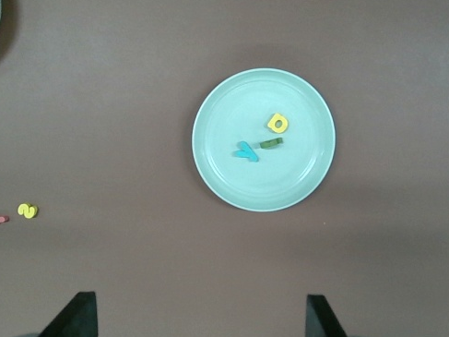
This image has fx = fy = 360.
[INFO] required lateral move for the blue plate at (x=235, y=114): right
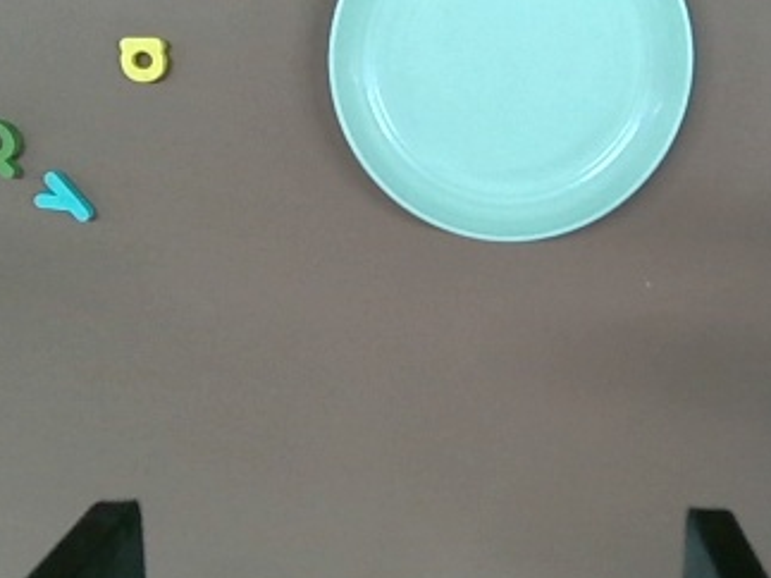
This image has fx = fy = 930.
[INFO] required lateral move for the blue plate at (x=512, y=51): right
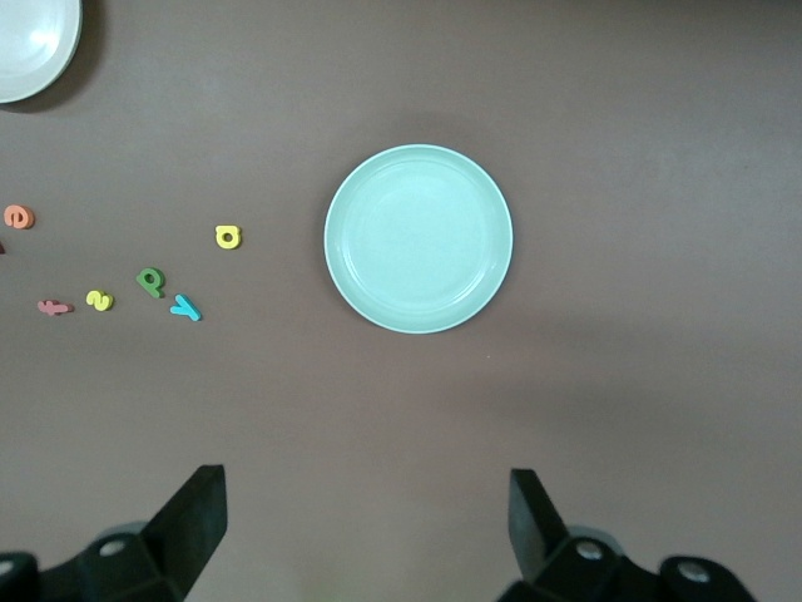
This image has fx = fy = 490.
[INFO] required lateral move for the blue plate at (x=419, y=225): right
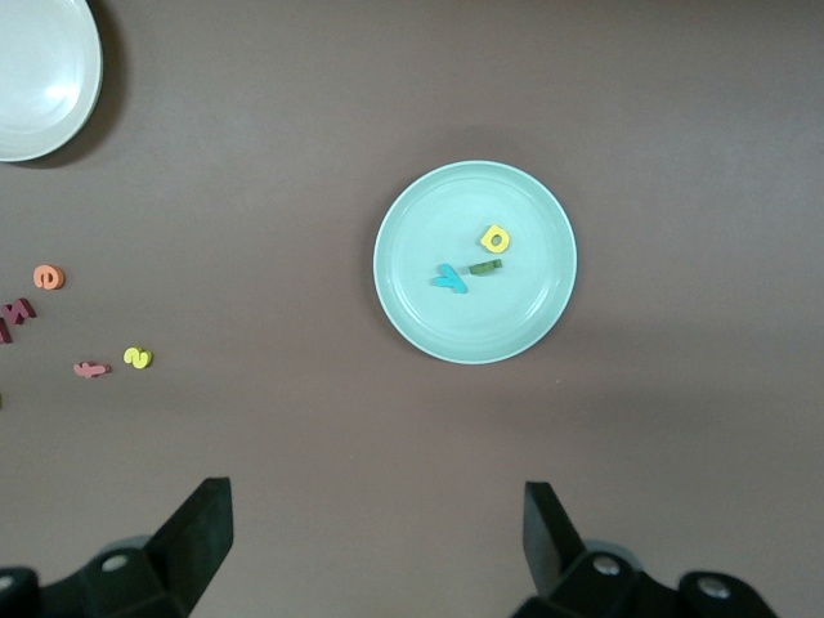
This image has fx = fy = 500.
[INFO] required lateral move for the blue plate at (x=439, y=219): right
